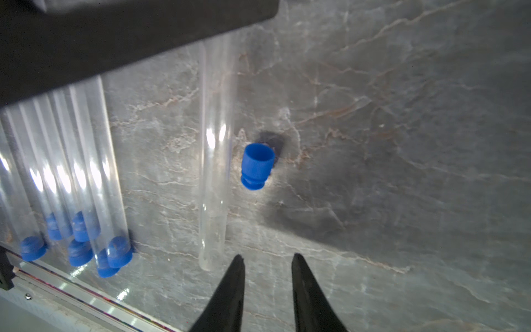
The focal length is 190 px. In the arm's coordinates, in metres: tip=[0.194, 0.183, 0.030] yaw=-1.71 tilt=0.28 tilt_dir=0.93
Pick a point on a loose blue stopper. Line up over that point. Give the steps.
Loose blue stopper: pixel (256, 166)
Spot straight below the gripper: (276, 237)
Offset right in the picture: about -0.007 m
Offset up in the picture: about 0.049 m
Picture right, in the arm's axes = (cos(yaw), sin(yaw)) = (cos(-1.71), sin(-1.71)) = (-0.139, -0.990)
Picture up, in the arm's axes = (-sin(yaw), cos(yaw)) = (0.990, -0.139)
Move = offset right * picture right + offset up * picture up = -0.007 * (-0.139, -0.990) + 0.049 * (0.990, -0.139) = (0.049, 0.000) m
New position = tip + move = (0.194, 0.183) + (0.049, 0.000) = (0.243, 0.183) m
Distance to move = sqrt(0.049^2 + 0.000^2) = 0.049 m
Lined up before the move (within 0.02 m)? 0.049 >= 0.02, so no
